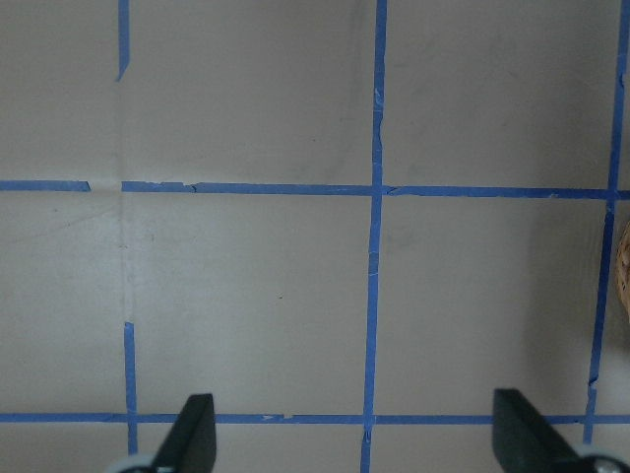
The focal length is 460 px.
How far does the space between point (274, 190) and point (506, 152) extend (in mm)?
230

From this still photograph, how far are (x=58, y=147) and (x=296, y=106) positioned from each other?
0.232 metres

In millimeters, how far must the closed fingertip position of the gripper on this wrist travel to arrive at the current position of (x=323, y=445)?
361

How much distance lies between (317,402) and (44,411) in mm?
282

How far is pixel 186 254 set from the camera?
454 millimetres

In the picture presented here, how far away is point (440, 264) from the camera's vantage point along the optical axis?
461mm

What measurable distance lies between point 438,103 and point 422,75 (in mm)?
31

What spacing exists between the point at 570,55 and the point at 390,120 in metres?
0.184

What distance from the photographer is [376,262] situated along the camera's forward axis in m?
0.459

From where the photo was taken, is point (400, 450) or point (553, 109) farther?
point (400, 450)

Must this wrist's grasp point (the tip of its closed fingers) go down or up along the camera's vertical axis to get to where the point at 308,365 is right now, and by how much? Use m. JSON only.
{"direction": "down", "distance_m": 0.074}

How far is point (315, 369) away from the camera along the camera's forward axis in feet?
1.545

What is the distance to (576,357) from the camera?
1.563ft

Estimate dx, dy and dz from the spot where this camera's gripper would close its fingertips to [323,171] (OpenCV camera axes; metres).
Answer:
(-0.006, -0.121, 0.286)

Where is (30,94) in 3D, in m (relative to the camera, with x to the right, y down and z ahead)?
(-0.272, -0.135, 0.432)

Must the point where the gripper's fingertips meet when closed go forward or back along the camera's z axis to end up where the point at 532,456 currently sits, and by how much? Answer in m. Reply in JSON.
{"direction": "back", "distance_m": 0.042}

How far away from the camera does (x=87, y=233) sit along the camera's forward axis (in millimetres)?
449

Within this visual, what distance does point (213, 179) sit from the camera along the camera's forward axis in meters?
0.445

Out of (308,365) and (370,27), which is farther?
(308,365)

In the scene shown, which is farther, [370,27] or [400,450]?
[400,450]

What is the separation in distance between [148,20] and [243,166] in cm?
16.0

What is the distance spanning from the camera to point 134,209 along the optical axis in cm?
44.7

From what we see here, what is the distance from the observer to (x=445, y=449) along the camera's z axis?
1.593 ft

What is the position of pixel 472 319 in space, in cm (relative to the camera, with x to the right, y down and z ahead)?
(15.9, 8.5, 46.9)

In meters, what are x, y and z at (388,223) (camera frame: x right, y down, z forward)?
(0.071, -0.013, 0.454)
